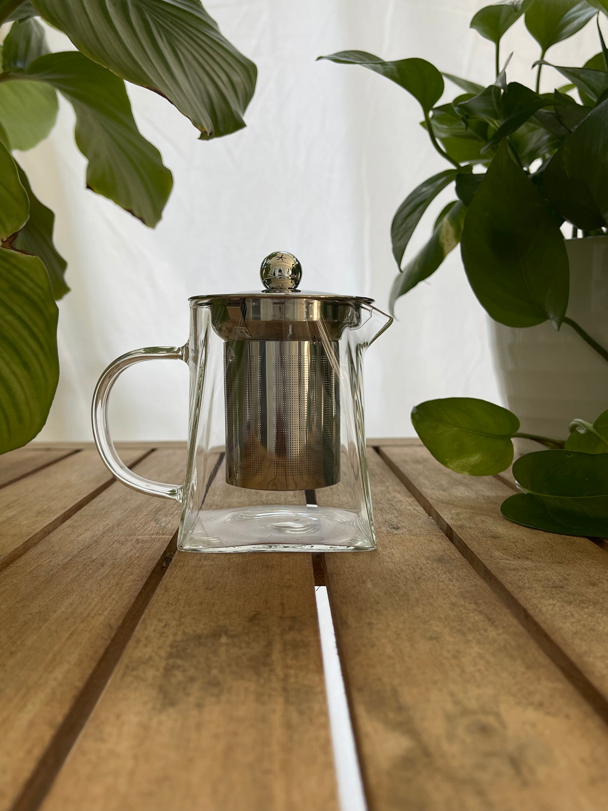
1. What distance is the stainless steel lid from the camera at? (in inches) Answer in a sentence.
The stainless steel lid has a depth from the camera of 17.8 inches.
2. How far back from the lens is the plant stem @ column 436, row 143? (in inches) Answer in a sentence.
The range from the camera to the plant stem @ column 436, row 143 is 23.6 inches.
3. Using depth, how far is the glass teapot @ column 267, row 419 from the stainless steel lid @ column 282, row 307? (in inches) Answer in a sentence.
A straight line from the glass teapot @ column 267, row 419 to the stainless steel lid @ column 282, row 307 would be 2.1 inches long.
